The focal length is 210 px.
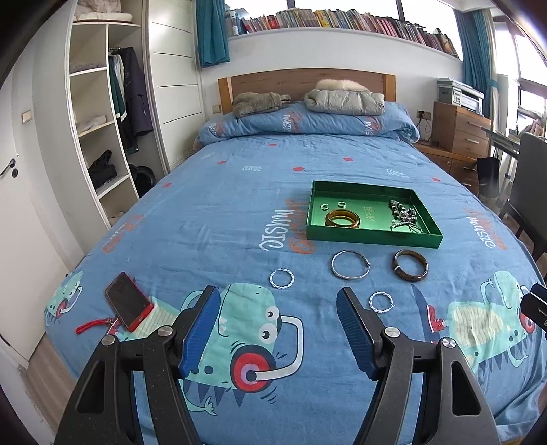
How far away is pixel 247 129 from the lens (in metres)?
1.310

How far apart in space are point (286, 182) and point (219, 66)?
1701mm

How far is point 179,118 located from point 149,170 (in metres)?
0.490

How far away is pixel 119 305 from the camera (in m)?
0.321

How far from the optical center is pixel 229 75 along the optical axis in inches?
59.01

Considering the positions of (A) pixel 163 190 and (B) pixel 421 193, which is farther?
(A) pixel 163 190

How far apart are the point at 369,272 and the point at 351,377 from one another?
18.3 cm

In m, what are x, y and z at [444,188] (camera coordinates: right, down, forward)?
(0.627, -0.170, 0.598)

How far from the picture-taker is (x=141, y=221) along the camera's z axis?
1.869 ft

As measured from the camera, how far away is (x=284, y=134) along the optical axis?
4.390 ft

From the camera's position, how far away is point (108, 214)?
1265mm

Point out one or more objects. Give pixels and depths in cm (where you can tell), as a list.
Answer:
- bed [218, 212]: 54.4 cm
- wooden headboard [301, 80]: 143.7 cm
- folded grey jacket [345, 101]: 113.1 cm
- amber bangle [343, 218]
- dark brown bangle [411, 266]
- red-cased phone [129, 304]: 32.2 cm

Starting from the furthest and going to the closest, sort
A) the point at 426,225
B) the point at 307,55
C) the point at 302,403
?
the point at 307,55 > the point at 426,225 > the point at 302,403

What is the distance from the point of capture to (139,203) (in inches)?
28.00

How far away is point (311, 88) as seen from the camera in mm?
1465

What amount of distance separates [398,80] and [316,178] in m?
1.644

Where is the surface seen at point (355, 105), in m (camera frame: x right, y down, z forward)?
(0.502, -0.834, 1.131)
